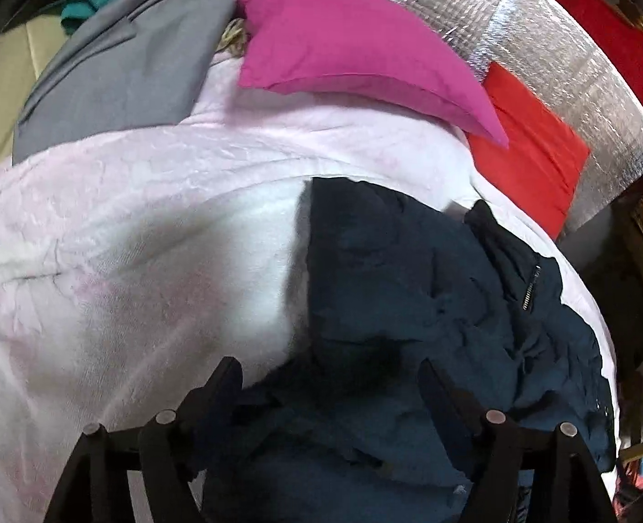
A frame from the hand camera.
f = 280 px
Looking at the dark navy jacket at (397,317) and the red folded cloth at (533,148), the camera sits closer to the dark navy jacket.
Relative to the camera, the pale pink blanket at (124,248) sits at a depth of 15.9 cm.
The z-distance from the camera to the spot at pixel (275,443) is 11.5 cm.
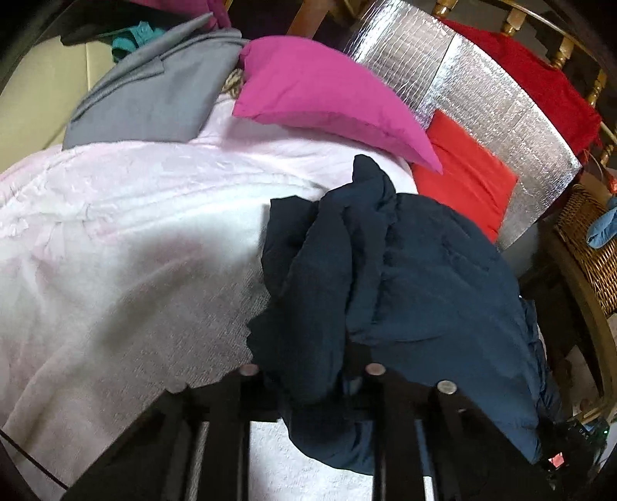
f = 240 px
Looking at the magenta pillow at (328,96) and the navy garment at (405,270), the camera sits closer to the navy garment.
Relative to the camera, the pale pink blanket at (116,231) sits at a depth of 15.8 cm.
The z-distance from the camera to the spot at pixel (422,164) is 40.2 cm.
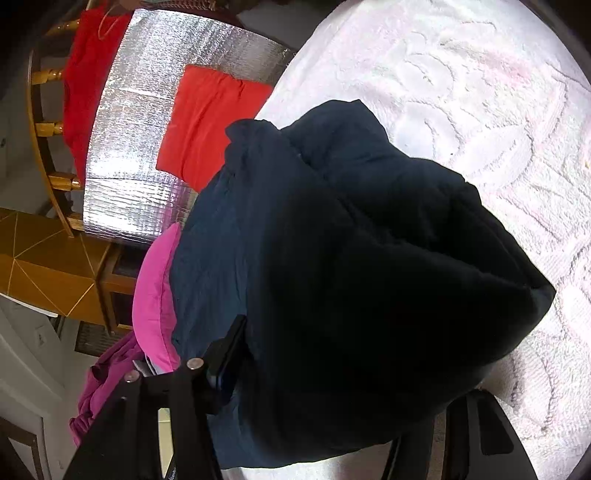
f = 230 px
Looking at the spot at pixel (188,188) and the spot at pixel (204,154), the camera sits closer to the spot at pixel (204,154).
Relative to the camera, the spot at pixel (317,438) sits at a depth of 6.8 cm.
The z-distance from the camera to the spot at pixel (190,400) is 5.6 cm.
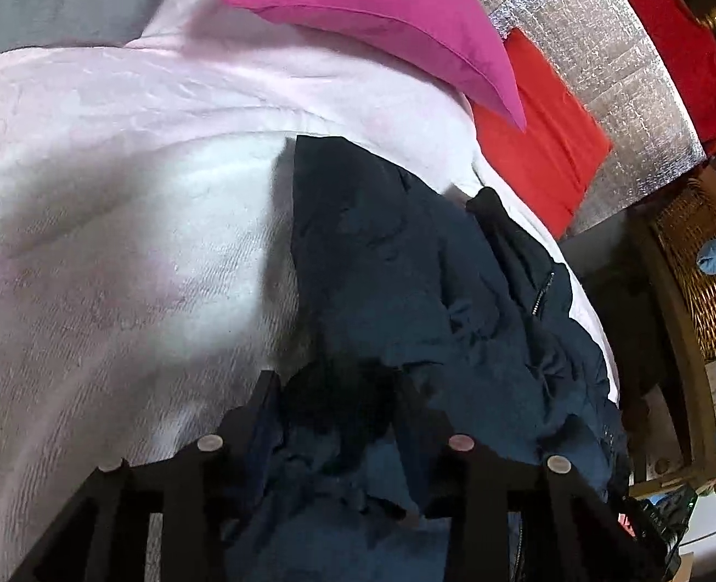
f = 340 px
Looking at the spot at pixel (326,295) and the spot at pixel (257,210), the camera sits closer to the spot at pixel (326,295).
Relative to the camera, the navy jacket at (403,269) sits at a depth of 16.1 cm.
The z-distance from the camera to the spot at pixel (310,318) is 14.0 cm.
